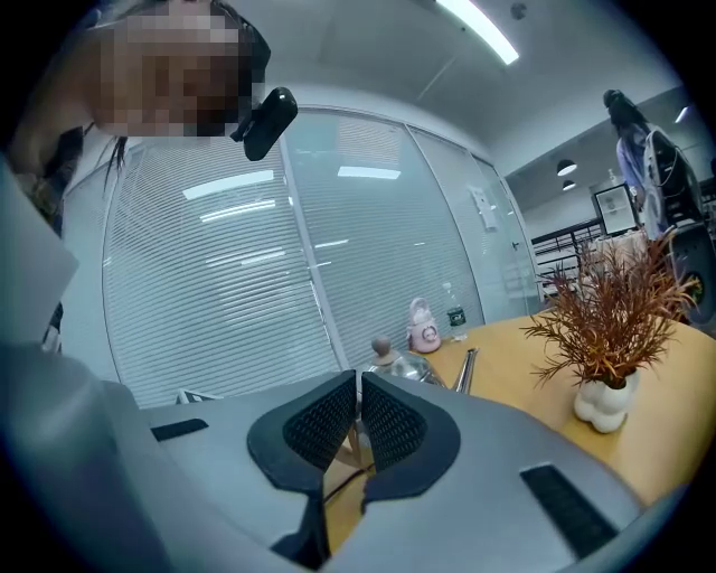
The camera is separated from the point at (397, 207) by 0.94 m.
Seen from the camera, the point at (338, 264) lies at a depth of 0.76 m.
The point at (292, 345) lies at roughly 0.65 m from the camera.
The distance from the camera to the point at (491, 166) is 1.93 m.
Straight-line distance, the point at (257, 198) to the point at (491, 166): 3.24 m.
